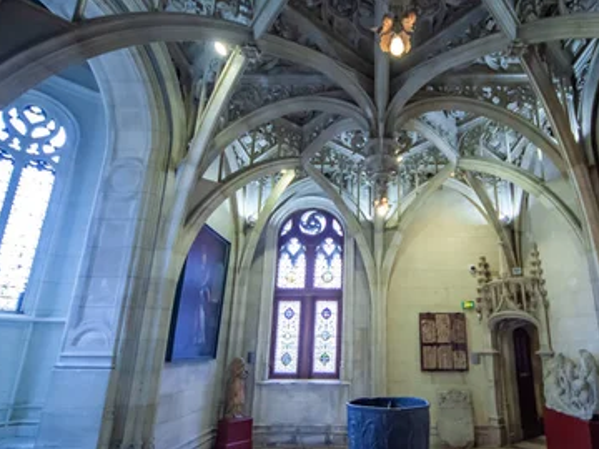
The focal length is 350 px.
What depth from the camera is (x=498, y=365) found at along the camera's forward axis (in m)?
5.98

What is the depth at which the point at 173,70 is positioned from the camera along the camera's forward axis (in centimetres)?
458

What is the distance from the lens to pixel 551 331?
4947 mm

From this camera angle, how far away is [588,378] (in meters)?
3.66

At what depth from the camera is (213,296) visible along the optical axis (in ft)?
20.8

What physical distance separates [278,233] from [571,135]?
5814 mm

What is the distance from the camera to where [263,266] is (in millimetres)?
7757

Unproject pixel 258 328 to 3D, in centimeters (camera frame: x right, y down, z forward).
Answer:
(-71, 217, 727)

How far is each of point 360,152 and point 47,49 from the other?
14.8ft

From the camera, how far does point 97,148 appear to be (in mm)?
5930

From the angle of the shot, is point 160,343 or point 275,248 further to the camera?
point 275,248

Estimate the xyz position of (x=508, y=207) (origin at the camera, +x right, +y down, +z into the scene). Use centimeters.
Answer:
(436, -35, 650)

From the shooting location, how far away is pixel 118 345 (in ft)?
13.3

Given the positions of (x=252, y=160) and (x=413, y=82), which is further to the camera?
(x=252, y=160)

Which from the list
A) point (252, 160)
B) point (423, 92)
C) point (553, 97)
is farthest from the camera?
point (252, 160)

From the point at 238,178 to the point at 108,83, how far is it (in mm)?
1773

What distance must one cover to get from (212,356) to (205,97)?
4253 millimetres

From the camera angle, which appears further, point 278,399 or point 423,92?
point 278,399

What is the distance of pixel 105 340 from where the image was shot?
4.06 metres

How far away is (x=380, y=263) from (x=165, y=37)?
16.7 feet

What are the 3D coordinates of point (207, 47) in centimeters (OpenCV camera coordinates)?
(-98, -206, 461)

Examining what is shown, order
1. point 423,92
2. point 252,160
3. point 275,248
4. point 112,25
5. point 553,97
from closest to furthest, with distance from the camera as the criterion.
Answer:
point 112,25
point 553,97
point 423,92
point 252,160
point 275,248

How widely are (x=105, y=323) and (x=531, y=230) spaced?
21.8 feet
